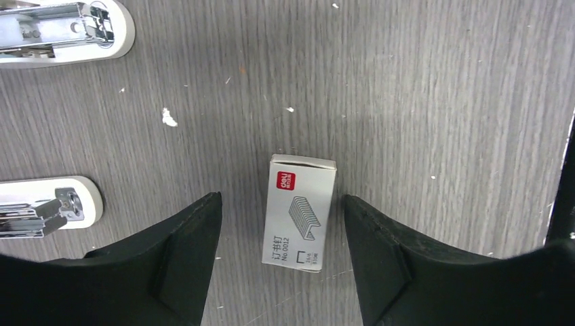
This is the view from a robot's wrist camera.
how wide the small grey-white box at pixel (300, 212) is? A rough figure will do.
That'd be about 3 cm.
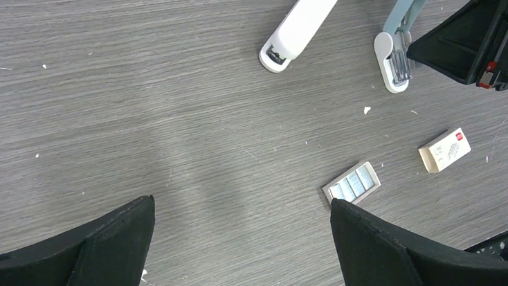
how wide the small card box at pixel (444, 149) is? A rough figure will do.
That'd be about 3 cm.
